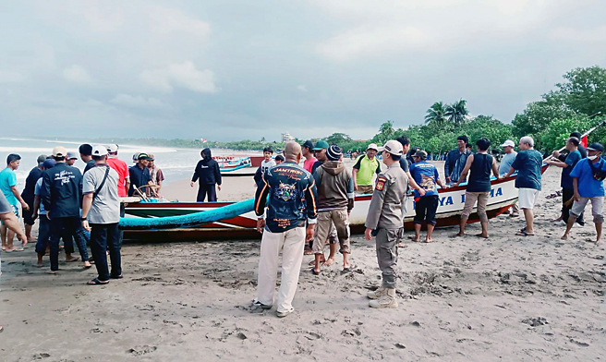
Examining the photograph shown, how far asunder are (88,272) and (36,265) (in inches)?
39.8

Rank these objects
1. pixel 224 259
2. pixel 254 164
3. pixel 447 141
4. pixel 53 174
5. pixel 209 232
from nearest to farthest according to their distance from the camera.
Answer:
pixel 53 174 < pixel 224 259 < pixel 209 232 < pixel 254 164 < pixel 447 141

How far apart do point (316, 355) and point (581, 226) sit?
6.59m

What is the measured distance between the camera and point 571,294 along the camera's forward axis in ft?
13.1

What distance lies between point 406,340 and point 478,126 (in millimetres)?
64998

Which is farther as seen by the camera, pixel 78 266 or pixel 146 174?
pixel 146 174

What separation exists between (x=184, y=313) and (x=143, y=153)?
4.59m

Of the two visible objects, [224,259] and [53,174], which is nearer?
[53,174]

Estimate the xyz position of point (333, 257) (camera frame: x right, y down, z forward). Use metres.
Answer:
(0.44, 1.11, 5.07)

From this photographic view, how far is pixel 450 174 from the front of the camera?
26.3 feet

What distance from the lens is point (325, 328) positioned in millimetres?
3273

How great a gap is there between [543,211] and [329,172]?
6.83 meters

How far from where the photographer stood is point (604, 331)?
3.20 m

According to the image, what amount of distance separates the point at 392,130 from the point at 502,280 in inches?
2994

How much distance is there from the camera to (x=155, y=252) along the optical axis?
589cm

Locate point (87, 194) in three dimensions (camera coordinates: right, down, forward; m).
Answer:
(-2.54, 0.16, 4.12)

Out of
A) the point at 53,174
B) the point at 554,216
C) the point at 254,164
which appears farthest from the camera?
the point at 254,164

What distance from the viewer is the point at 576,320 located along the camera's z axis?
339 centimetres

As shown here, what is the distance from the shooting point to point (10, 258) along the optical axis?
218 inches

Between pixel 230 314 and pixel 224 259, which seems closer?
pixel 230 314

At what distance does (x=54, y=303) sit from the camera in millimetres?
3824

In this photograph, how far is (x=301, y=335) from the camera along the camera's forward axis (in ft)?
10.3

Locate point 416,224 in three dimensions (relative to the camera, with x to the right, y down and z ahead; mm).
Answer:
(2027, 786, 6254)
